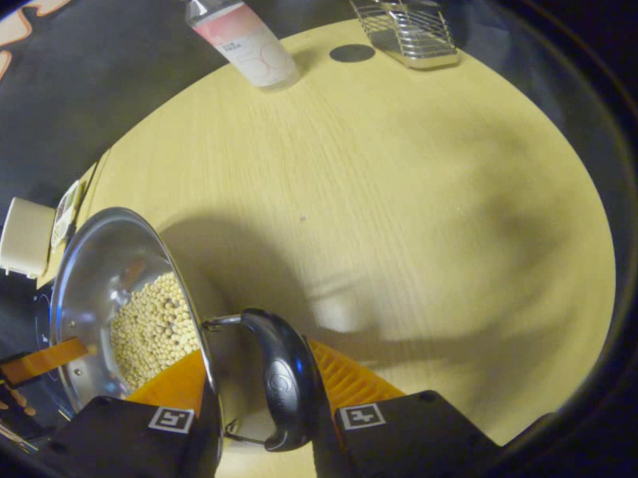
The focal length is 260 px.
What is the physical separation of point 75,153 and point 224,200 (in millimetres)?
471

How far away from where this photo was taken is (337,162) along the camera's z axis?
199 mm

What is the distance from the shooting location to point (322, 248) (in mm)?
182

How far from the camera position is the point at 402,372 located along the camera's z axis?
14.0cm

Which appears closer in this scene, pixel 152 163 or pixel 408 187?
pixel 408 187

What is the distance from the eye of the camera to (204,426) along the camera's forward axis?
0.06m

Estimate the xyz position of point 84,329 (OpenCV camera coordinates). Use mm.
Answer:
(-268, 126, 182)

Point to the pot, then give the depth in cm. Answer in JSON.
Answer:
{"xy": [102, 266], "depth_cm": 18.7}

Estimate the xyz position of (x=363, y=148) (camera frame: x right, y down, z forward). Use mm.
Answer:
(40, -84, 195)

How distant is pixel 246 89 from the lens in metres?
0.27

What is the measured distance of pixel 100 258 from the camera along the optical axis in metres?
0.18

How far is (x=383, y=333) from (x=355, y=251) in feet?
0.22

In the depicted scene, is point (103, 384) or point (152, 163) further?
point (152, 163)

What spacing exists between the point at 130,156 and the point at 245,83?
24.3 cm

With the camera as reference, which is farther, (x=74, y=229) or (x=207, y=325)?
(x=74, y=229)

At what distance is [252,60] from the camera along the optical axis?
195mm

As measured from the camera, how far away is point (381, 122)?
0.20 m
